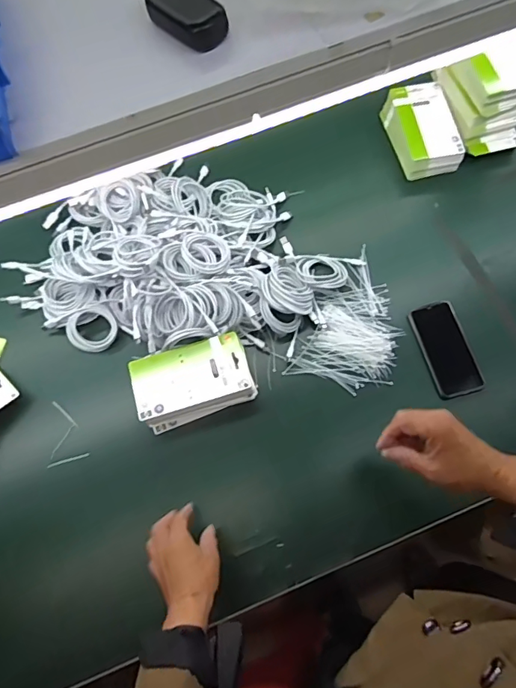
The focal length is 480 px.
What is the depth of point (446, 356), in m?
0.802
